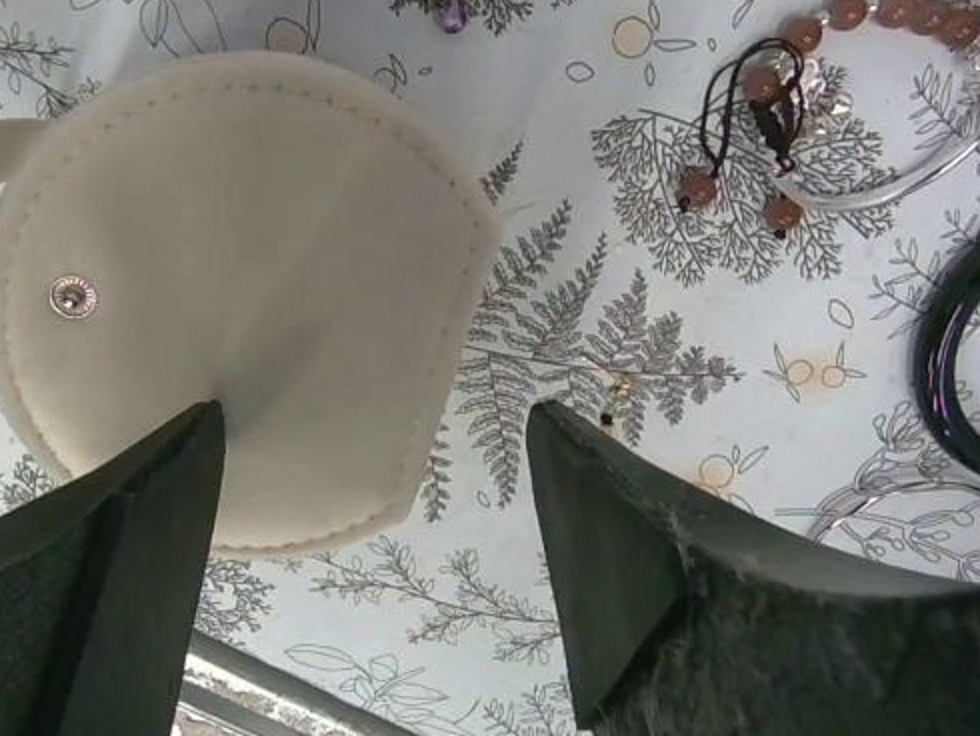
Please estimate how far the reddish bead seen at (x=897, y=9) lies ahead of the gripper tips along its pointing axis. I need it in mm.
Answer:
82
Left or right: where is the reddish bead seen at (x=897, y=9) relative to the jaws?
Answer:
right
